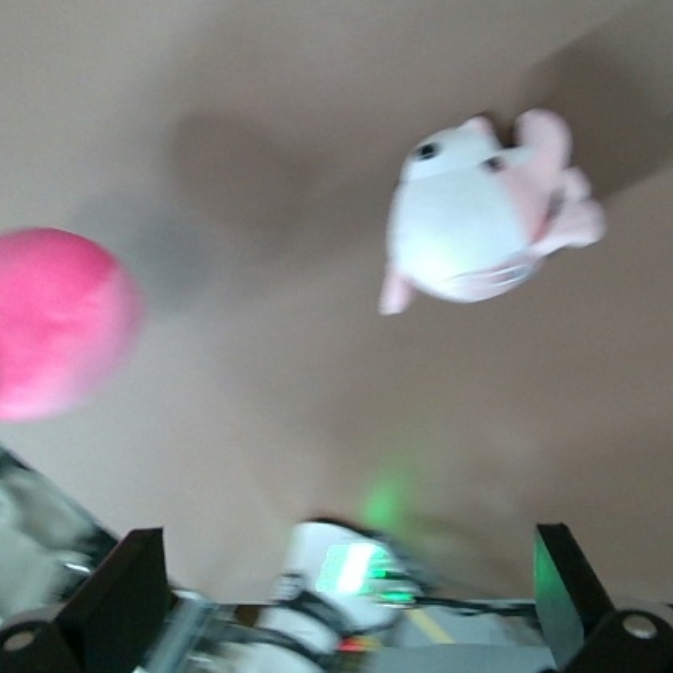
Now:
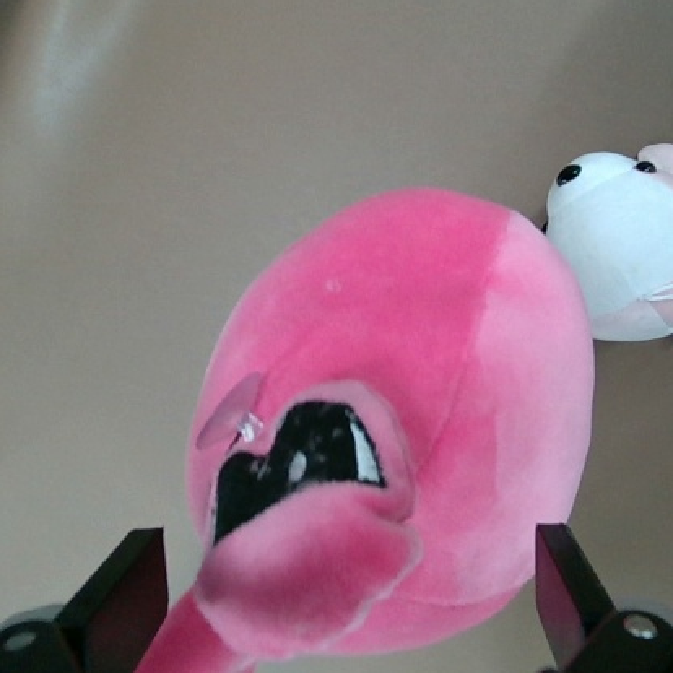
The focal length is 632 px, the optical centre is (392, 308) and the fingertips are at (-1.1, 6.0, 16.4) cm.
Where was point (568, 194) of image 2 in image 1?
[419, 171]
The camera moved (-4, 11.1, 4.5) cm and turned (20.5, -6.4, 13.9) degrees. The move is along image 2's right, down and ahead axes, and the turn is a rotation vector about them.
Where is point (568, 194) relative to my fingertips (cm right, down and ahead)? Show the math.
Same point in image 1: (419, 171)
Lens distortion: small
Without the rotation = (419, 171) rotated by (-20.5, 6.4, -13.9) degrees = (483, 387)
Disparity in y = 387 - 194 = 193 px
Pixels from centre = 387 - 308 = 79 px
Depth = (focal length · move down - pixels from centre · move ahead) / disparity = (632 · 11.1 - 79 · 4.5) / 193 = (7015.2 - 355.5) / 193 = 6659.7 / 193 = 34.5 cm
Right of the camera = (x - centre x) · depth / focal length = (568 - 392) · 34.5 / 632 = 9.6 cm
Down from the camera = (y - centre y) · depth / focal length = (194 - 308) · 34.5 / 632 = -6.2 cm
From the fingertips = (right, down, depth) - fingertips = (9.6, -6.2, 34.5) - (-1.1, 6.0, 16.4) = (10.7, -12.2, 18.1) cm
Between the fingers? no
